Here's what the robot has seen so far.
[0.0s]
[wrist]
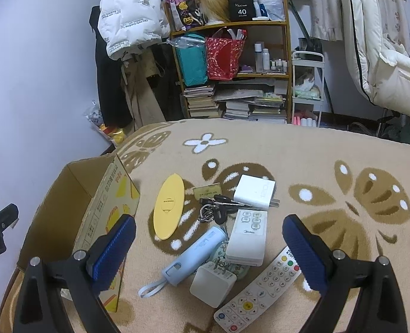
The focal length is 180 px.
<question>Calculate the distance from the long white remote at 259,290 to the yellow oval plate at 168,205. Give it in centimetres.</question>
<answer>The distance is about 20.6 centimeters.</answer>
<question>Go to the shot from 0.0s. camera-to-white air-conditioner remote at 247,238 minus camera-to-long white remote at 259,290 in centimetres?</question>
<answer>4.1 centimeters more distance.</answer>
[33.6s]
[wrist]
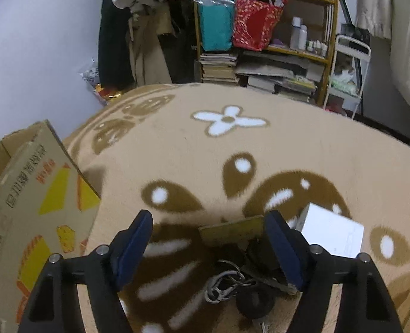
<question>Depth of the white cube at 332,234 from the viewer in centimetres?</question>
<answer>I'd estimate 11.4 centimeters.</answer>
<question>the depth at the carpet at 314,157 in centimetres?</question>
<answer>Roughly 20.1 centimeters.</answer>
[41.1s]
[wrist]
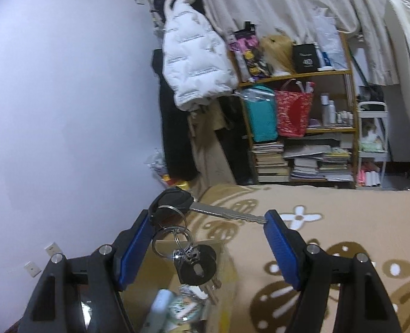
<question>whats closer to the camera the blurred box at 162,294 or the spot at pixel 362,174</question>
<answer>Should be the blurred box at 162,294.</answer>
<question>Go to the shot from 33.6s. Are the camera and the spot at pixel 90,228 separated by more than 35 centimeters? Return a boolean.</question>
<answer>False</answer>
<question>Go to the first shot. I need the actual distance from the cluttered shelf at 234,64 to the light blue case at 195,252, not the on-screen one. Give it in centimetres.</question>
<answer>Roughly 94.9 centimeters.</answer>
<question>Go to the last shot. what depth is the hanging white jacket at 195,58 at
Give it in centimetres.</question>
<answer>The hanging white jacket at 195,58 sits about 76.0 centimeters away.</answer>
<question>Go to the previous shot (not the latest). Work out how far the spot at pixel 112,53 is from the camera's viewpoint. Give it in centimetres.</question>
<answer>About 70.8 centimeters from the camera.</answer>
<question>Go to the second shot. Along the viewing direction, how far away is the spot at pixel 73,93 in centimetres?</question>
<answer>The depth is 79.8 centimeters.</answer>
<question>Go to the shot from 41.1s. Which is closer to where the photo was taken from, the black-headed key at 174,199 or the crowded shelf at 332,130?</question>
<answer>The black-headed key.</answer>
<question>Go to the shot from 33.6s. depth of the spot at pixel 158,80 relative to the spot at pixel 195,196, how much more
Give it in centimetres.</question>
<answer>Approximately 74.1 centimeters.</answer>
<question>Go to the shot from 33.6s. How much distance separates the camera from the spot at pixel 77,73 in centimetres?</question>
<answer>Maybe 76.5 centimeters.</answer>
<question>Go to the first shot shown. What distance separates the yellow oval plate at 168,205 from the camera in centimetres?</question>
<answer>32.0 centimeters, roughly.</answer>
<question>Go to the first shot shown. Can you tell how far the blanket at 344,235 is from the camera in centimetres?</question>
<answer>The blanket at 344,235 sits about 21.6 centimeters away.</answer>
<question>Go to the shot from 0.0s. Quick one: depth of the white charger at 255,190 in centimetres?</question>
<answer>Roughly 29.7 centimeters.</answer>
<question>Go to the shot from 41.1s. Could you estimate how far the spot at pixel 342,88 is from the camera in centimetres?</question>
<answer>About 85.2 centimeters.</answer>
